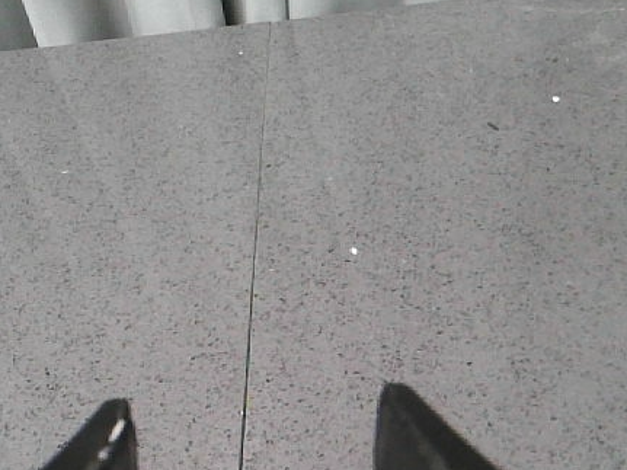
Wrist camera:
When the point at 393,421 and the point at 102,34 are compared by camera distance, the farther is the point at 102,34.
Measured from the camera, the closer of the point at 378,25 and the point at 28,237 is the point at 28,237.
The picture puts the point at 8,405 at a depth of 39.2 cm.
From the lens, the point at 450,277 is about 43.1 cm away.
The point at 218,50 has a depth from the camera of 64.2 cm.
